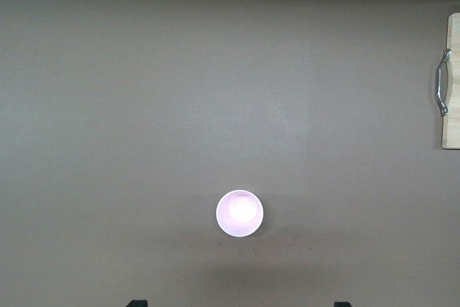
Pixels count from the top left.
For my lab report, what is the width of the cup in inches? Round it. About 3 in
Need depth of the cup from the camera. (in inches) Round it. About 23 in
